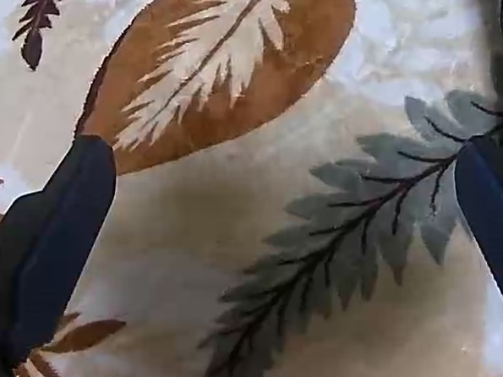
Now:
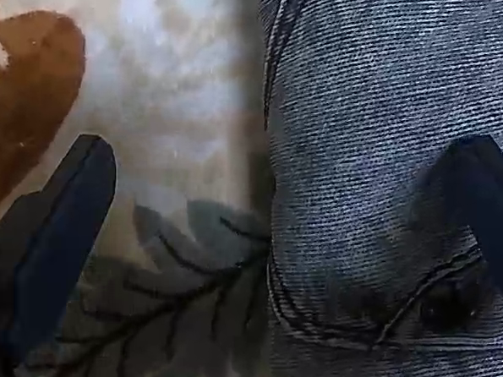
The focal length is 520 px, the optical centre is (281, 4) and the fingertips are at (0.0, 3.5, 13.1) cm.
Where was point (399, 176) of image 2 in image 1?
out of view
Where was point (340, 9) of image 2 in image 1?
out of view
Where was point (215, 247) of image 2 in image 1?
[469, 122]
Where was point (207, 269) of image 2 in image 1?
[463, 138]
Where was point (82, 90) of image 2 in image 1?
[356, 23]
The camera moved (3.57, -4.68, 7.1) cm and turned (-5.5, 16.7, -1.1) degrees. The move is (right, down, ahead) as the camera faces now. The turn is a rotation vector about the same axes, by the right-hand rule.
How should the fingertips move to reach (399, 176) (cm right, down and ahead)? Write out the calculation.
Same point in image 1: out of view, so can't triangulate
Depth by eye ≈ 12.0 cm
Right of the camera ≈ 2.9 cm
Down from the camera ≈ 4.2 cm
Offset = (right, down, depth) − fingertips = (2.9, 4.2, 12.0) − (0.0, 3.5, 13.1) = (2.9, 0.7, -1.1) cm
Between the fingers? maybe
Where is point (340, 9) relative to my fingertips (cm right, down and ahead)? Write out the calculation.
Same point in image 1: out of view, so can't triangulate
Depth by eye ≈ 13.9 cm
Right of the camera = (x − centre x) × depth ÷ focal length = (340 − 281) × 13.9 ÷ 520 = 1.6 cm
Down from the camera = (y − centre y) × depth ÷ focal length = (9 − 4) × 13.9 ÷ 520 = 0.1 cm
Offset = (right, down, depth) − fingertips = (1.6, 0.1, 13.9) − (0.0, 3.5, 13.1) = (1.6, -3.4, 0.8) cm
Between the fingers? no
